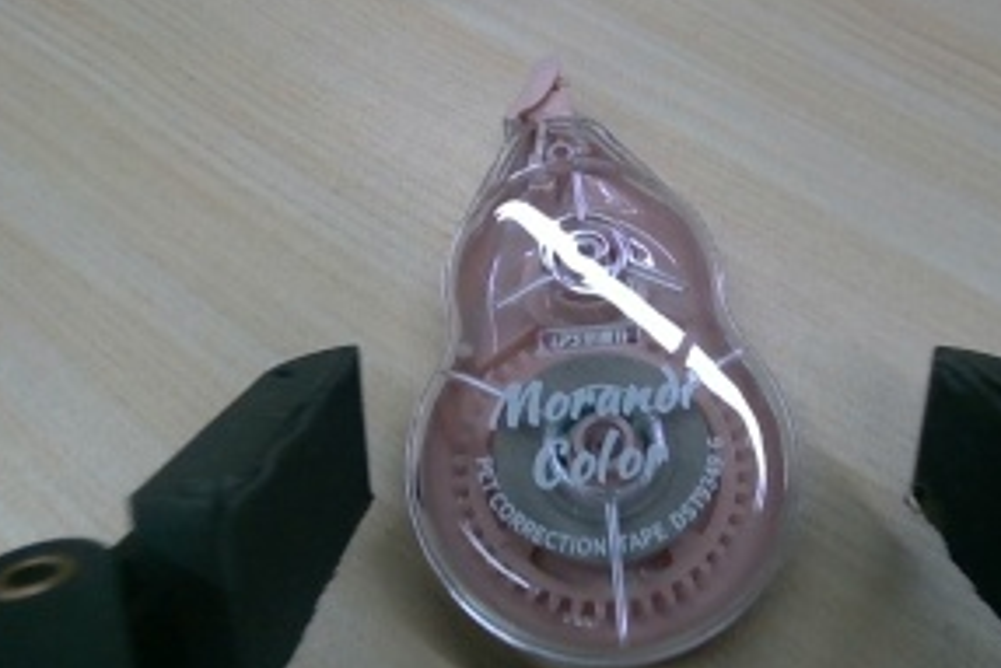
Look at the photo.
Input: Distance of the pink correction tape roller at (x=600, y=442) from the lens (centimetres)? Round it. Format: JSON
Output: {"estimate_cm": 10}
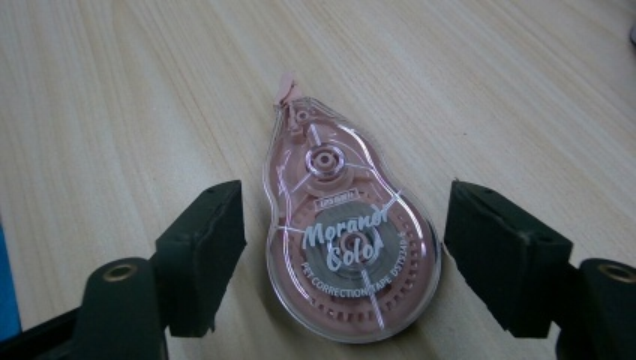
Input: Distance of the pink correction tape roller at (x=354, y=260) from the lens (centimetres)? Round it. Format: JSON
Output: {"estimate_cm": 9}
